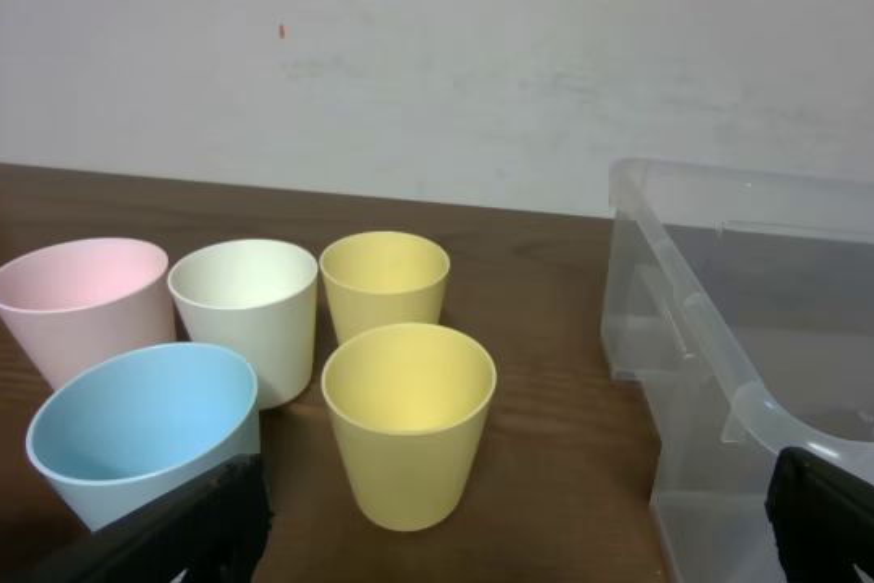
(1) If you stood in front of the camera looking at it, would the container at (813,313) be on your left?
Solution: yes
(2) Suppose another picture is butted against this photo's right edge. Is the container at (813,313) nearer that shared border than the opposite edge?
Solution: yes
(3) To close up the packing gap between the gripper and the yellow cup at (410,378), which direction should the yellow cup at (410,378) be pushed, as seen from the camera, left or right?
Solution: right
(4) Would nudging the yellow cup at (410,378) a little to the right in the camera's view make the gap between the yellow cup at (410,378) and the gripper smaller or larger?
Solution: smaller
